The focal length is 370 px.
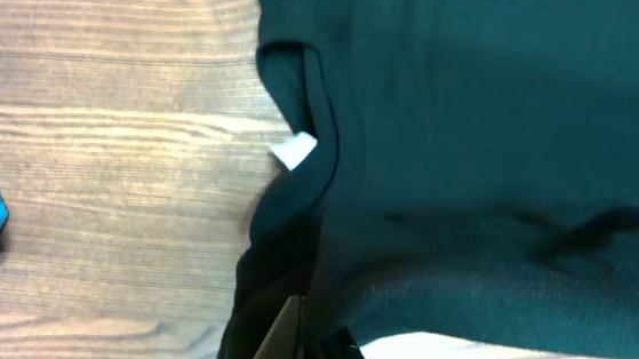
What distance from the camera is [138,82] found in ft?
0.91

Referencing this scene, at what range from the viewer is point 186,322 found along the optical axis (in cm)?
28.2

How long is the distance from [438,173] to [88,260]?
27.2 cm

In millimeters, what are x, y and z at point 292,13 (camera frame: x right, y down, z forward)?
(-20, -122, 273)

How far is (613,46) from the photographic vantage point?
276 millimetres

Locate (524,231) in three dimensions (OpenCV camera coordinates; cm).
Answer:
(14.7, 3.8, 26.8)

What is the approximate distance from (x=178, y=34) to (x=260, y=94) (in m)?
0.07

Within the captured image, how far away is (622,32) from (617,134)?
75mm

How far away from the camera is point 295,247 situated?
27.3cm

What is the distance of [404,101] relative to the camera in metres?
0.28

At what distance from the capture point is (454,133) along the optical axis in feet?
0.90

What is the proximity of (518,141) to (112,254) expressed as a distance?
1.037ft

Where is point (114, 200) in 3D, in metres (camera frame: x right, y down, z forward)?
(-0.155, 0.016, 0.278)

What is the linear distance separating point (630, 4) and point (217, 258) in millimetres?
359

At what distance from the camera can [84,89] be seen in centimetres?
27.5

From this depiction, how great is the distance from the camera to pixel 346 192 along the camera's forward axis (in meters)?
0.27

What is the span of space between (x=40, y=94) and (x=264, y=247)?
205 mm

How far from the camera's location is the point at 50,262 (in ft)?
0.91
